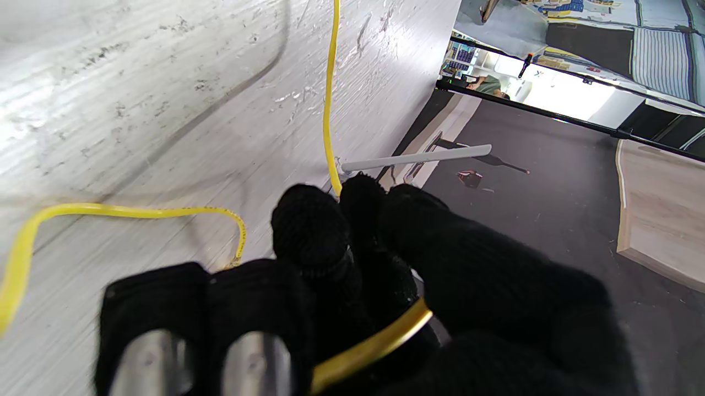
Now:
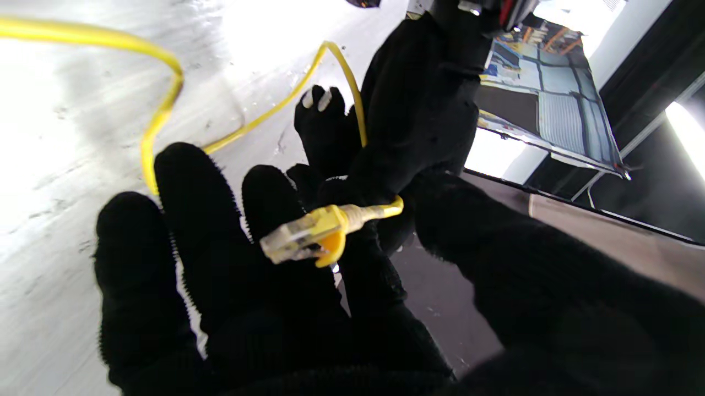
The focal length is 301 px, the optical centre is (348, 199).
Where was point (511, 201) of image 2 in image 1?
[593, 147]
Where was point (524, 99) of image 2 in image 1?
[616, 36]
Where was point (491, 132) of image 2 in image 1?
[572, 75]
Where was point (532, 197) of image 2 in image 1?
[621, 143]
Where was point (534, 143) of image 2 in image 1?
[625, 87]
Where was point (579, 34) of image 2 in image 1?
out of view
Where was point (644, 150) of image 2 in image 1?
out of view
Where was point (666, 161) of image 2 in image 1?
out of view
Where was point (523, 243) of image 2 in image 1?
on the gripper
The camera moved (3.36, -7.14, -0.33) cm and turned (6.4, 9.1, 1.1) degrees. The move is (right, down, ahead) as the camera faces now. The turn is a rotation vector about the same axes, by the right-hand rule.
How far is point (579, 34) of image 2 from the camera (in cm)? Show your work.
Match in image 1: out of view, so can't triangulate
Depth by eye ≈ 249.8 cm
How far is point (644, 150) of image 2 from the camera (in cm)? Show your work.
Match in image 1: out of view, so can't triangulate
Depth by eye ≈ 357.0 cm
